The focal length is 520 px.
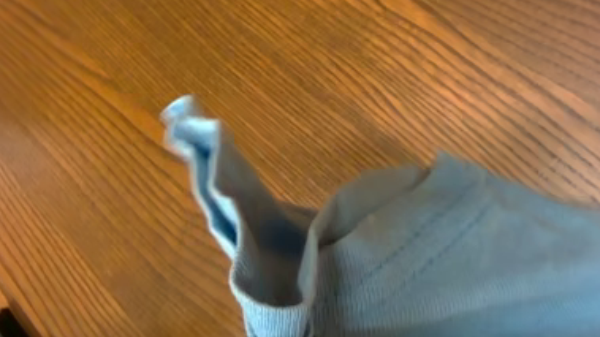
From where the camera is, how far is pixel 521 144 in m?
0.27

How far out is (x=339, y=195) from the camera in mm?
300

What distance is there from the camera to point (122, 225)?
368 mm

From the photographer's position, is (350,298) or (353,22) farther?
(353,22)

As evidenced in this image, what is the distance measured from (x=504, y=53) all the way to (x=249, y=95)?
0.15 meters

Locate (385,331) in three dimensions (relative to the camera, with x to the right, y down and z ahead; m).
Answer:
(0.045, 0.087, 0.274)

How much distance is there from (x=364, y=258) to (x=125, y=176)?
190 mm

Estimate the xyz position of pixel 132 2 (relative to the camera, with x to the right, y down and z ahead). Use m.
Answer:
(-0.124, -0.123, 0.374)

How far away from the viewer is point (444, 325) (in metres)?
0.27

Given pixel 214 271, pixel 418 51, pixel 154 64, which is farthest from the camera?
pixel 154 64

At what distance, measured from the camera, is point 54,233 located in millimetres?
393

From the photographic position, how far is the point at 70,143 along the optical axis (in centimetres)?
39.0

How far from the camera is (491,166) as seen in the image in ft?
0.91

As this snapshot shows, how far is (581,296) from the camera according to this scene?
9.97 inches

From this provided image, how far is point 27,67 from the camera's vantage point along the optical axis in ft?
1.35

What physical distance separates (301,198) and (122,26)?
0.627 ft

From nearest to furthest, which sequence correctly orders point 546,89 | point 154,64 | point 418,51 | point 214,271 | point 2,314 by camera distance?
point 546,89
point 418,51
point 214,271
point 154,64
point 2,314

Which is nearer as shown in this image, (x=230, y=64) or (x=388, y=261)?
(x=388, y=261)

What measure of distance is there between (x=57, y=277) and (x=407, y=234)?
0.27 m

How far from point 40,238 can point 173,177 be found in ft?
0.44

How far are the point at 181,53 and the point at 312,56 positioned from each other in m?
0.10

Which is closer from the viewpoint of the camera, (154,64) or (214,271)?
(214,271)

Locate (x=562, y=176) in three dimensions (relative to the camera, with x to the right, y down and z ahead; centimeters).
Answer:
(13.4, 0.4, 26.6)
